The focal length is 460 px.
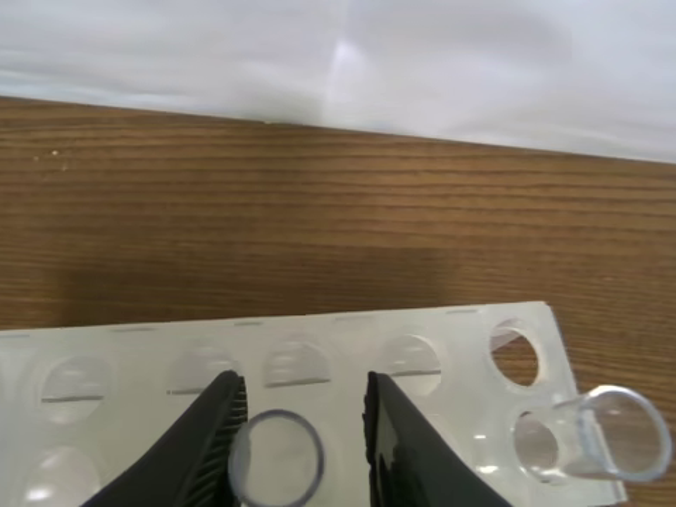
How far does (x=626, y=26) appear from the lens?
0.23 m

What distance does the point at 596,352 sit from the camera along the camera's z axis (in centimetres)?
24.3

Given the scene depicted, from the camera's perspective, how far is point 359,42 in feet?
0.75

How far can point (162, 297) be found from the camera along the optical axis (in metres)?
0.21

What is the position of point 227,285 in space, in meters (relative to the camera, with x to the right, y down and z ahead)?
(-0.054, 0.016, 0.223)

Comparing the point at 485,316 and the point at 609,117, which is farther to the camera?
the point at 609,117

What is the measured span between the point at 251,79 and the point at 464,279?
15.5 cm

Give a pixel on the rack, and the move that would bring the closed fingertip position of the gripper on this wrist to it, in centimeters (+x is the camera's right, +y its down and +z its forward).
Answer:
(137,396), offset (-4.4, 0.5, 1.5)

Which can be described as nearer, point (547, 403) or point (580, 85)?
point (547, 403)

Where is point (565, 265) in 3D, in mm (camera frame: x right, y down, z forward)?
(125, 7, 264)

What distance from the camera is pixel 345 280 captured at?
0.23 m

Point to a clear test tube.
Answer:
[275,459]

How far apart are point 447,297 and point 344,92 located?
4.86 inches

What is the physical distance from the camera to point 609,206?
0.949ft

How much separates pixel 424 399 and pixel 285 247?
5.08 inches

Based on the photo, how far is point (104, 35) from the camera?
0.731ft

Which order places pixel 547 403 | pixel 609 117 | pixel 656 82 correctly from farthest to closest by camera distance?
pixel 609 117 > pixel 656 82 > pixel 547 403

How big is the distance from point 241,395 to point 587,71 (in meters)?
0.24

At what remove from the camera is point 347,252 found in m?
0.24
